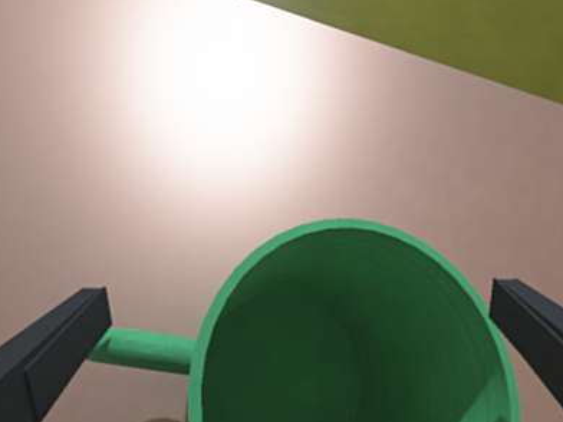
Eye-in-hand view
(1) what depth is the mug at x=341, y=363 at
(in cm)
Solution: 20.9
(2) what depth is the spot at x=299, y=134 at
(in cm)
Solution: 26.3
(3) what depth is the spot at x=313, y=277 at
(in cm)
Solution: 18.0
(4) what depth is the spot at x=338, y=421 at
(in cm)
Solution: 19.9
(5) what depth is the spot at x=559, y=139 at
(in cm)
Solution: 31.4
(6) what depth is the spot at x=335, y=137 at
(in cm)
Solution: 26.9
